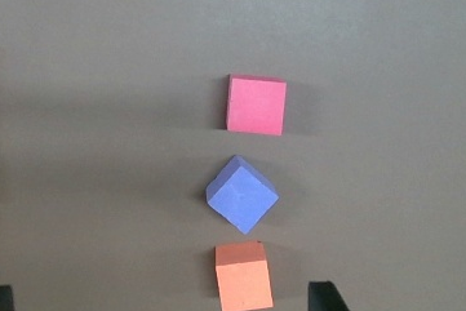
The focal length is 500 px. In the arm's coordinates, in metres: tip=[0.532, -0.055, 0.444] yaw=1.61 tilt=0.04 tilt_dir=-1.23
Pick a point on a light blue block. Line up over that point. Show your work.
Light blue block: at (242, 195)
Going straight down, the gripper lands at: (198, 109)
Gap right in the picture ≈ 0.051 m
Gap up in the picture ≈ -0.090 m
Picture right, in the arm's axes = (cos(yaw), sin(yaw)) = (cos(1.61), sin(1.61)) = (-0.039, 0.999)
Picture up, in the arm's axes = (-sin(yaw), cos(yaw)) = (-0.999, -0.039)
Move = gap right × picture right + gap up × picture up = 0.051 × (-0.039, 0.999) + (-0.090) × (-0.999, -0.039) = (0.088, 0.054) m
New position = tip + move = (0.532, -0.055) + (0.088, 0.054) = (0.620, -0.001) m
Length of the move = √(0.088² + 0.054²) = 0.103 m
Lined up to begin with (within 0.02 m)? 0.103 ≥ 0.02, so no
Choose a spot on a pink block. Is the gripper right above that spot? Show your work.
Pink block: at (257, 98)
Going straight down, the gripper lands at: (198, 109)
Gap right in the picture ≈ 0.067 m
Gap up in the picture ≈ 0.019 m
Picture right, in the arm's axes = (cos(yaw), sin(yaw)) = (cos(1.61), sin(1.61)) = (-0.039, 0.999)
Picture up, in the arm's axes = (-sin(yaw), cos(yaw)) = (-0.999, -0.039)
Move = gap right × picture right + gap up × picture up = 0.067 × (-0.039, 0.999) + 0.019 × (-0.999, -0.039) = (-0.022, 0.066) m
New position = tip + move = (0.532, -0.055) + (-0.022, 0.066) = (0.510, 0.011) m
Length of the move = √((-0.022)² + 0.066²) = 0.070 m
Lined up (within 0.02 m)? 0.070 ≥ 0.02, so no
